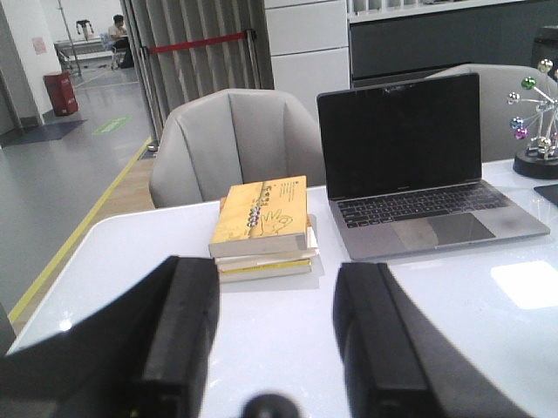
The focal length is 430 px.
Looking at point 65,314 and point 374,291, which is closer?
point 374,291

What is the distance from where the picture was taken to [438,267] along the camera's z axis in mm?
609

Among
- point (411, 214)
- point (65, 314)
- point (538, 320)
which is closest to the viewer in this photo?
point (538, 320)

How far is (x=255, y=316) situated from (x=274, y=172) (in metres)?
0.655

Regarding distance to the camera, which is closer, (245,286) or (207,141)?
(245,286)

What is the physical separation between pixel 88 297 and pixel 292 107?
0.708 metres

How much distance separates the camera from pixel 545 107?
0.819m

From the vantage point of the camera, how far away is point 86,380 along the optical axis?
0.064 meters

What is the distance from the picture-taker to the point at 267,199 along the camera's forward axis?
730mm

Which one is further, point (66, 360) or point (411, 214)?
point (411, 214)

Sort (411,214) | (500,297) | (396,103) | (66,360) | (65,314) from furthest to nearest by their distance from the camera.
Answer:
1. (396,103)
2. (411,214)
3. (65,314)
4. (500,297)
5. (66,360)

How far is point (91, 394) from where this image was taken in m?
0.064

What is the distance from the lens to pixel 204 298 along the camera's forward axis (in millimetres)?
98

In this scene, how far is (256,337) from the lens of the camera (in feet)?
1.738

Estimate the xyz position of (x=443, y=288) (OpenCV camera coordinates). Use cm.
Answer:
(21.6, 13.1, 56.7)

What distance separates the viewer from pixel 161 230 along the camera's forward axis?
32.46 inches

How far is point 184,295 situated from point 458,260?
594 millimetres

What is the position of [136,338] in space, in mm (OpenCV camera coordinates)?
(-27, 28, 80)

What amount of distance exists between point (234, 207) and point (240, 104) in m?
0.509

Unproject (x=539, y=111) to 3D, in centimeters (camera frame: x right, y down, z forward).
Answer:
(50.1, -15.2, 83.2)

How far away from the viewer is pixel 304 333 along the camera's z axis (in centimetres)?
52.4

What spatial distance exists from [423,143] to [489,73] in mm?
429

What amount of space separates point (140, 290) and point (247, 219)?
1.915 feet
